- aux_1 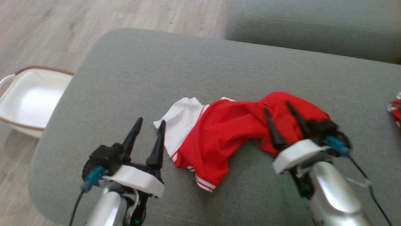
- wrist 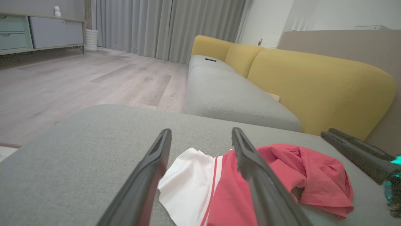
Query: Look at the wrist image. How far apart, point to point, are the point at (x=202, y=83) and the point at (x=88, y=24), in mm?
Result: That's roughly 2967 mm.
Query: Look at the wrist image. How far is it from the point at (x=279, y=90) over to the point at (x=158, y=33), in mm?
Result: Approximately 3196 mm.
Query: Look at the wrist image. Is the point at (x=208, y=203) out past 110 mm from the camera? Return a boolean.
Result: True
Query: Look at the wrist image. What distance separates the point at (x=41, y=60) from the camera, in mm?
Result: 1727 mm from the camera.
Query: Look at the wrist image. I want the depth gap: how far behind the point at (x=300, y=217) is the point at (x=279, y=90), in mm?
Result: That's about 1047 mm.
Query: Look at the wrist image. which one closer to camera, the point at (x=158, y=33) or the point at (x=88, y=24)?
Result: The point at (x=88, y=24), by the look of it.
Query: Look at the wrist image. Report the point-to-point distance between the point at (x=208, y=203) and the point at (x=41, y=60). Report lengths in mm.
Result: Estimated: 2569 mm.
